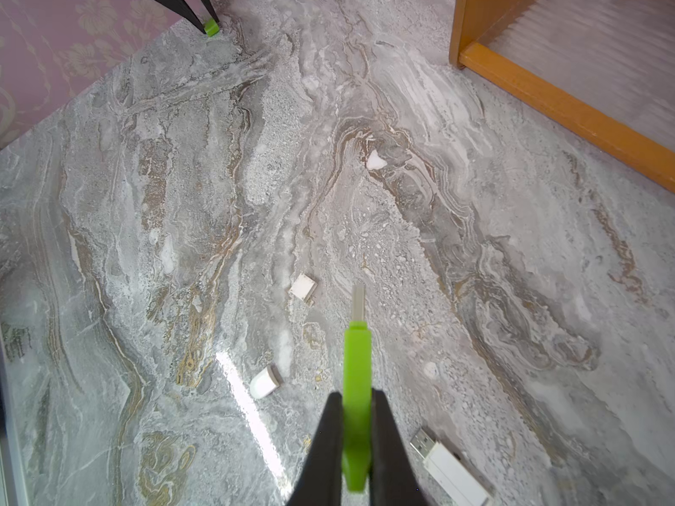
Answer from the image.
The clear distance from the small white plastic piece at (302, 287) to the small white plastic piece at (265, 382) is 5.3 centimetres.
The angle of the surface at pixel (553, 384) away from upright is 90 deg.
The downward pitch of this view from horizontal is 67 deg.
